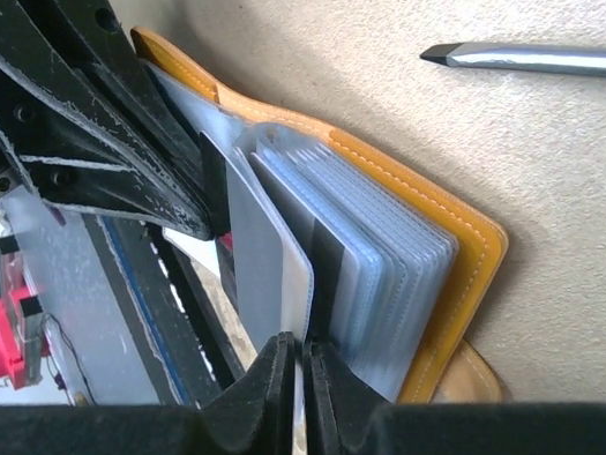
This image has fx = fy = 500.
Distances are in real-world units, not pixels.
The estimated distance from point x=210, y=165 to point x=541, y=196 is 0.105 m.
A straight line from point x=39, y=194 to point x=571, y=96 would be 0.187 m long.
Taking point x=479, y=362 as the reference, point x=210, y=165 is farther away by 0.034 m.
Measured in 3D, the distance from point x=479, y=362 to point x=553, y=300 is 0.030 m.
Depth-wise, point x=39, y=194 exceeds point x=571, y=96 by 0.094 m.
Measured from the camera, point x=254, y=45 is 0.188 m away.
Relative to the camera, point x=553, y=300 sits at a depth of 0.119 m.
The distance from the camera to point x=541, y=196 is 0.115 m.
